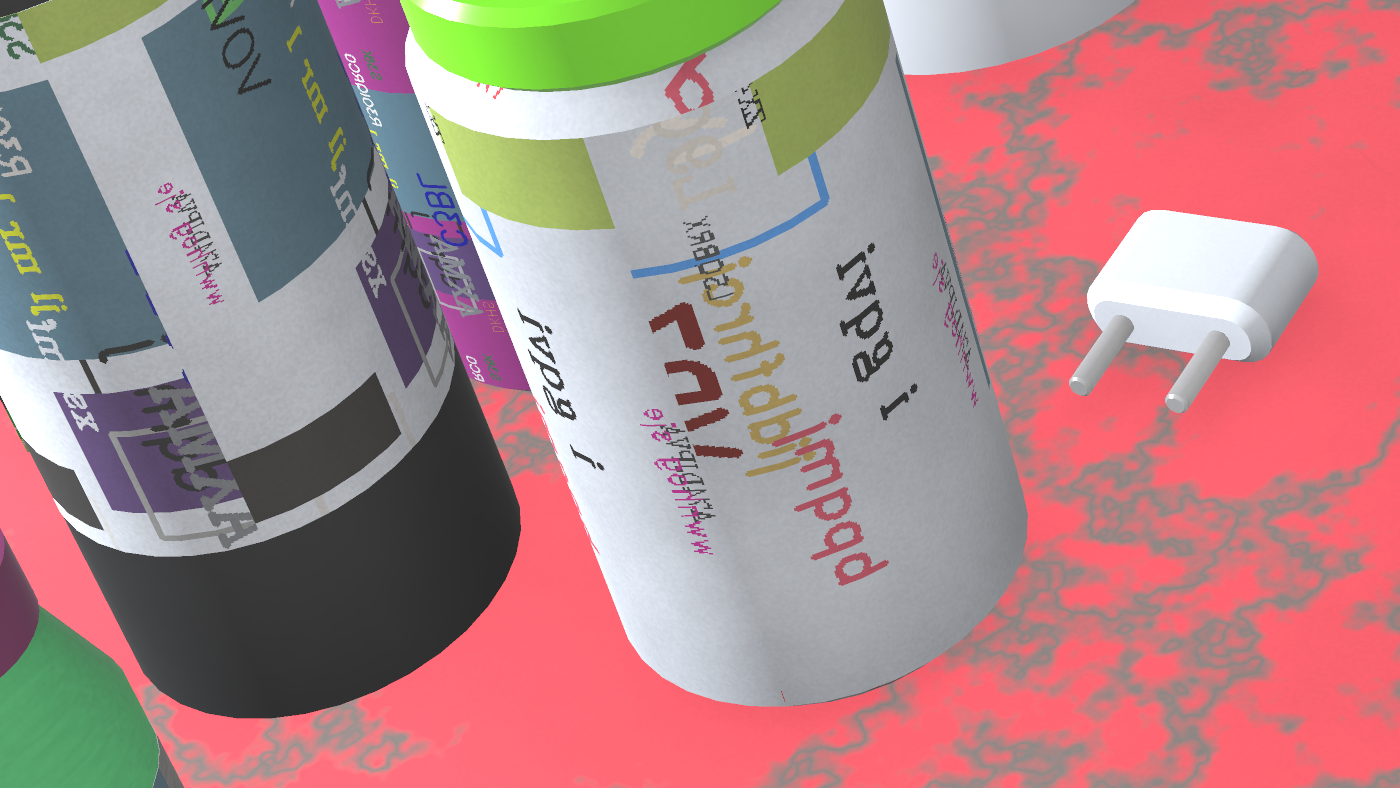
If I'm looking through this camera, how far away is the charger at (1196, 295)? 25 inches.
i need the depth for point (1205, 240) 25 inches.
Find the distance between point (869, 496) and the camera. 22 inches.
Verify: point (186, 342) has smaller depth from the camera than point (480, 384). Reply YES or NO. YES.
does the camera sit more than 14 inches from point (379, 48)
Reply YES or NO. YES.
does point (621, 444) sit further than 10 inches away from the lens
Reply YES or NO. YES.
